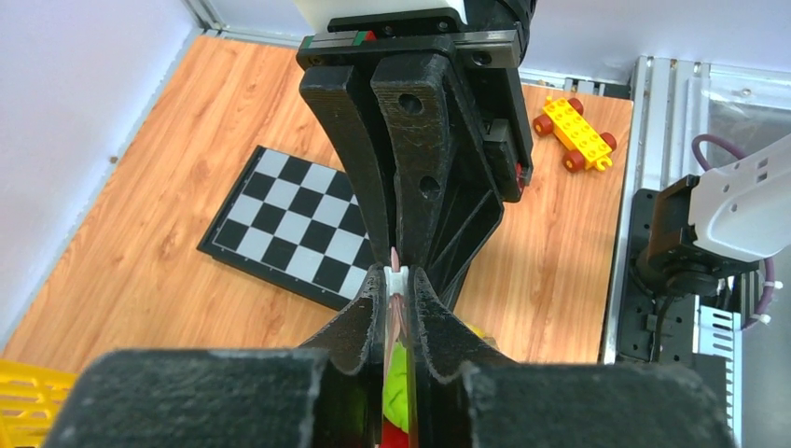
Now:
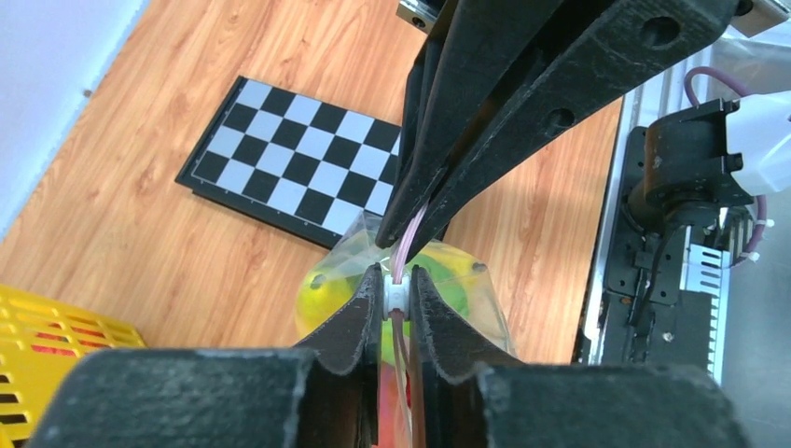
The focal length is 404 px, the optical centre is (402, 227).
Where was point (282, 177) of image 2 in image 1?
[299, 245]
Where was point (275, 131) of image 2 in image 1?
[292, 199]
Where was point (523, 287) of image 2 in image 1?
[537, 351]
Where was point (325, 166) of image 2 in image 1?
[340, 234]
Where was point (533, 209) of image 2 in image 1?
[543, 272]
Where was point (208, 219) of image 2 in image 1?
[227, 284]
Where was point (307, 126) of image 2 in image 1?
[323, 194]
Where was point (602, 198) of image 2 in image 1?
[610, 260]
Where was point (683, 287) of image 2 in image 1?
[696, 351]
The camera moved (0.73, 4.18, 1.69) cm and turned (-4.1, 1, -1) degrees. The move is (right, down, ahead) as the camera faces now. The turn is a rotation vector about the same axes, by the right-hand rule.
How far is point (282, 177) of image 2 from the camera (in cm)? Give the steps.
In image 1: (299, 245)
Lens distortion: small
Without the rotation = (299, 245) rotated by (4.1, -1, 1) degrees = (291, 214)
Shift in y = 214 - 177 = 37 px
Pixels from centre = 214 - 227 = -13 px
Depth = (focal length * move down - pixels from centre * move ahead) / shift = (404 * 4.18 - (-13) * 1.69) / 37 = (1688.72 - (-21.97)) / 37 = 1710.69 / 37 = 46.2 cm
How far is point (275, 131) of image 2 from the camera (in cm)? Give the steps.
In image 1: (292, 199)
Lens distortion: small
Without the rotation = (292, 199) rotated by (4.1, -1, 1) degrees = (284, 168)
Shift in y = 168 - 131 = 37 px
Pixels from centre = 168 - 227 = -59 px
Depth = (focal length * move down - pixels from centre * move ahead) / shift = (404 * 4.18 - (-59) * 1.69) / 37 = (1688.72 - (-99.71)) / 37 = 1788.43 / 37 = 48.3 cm
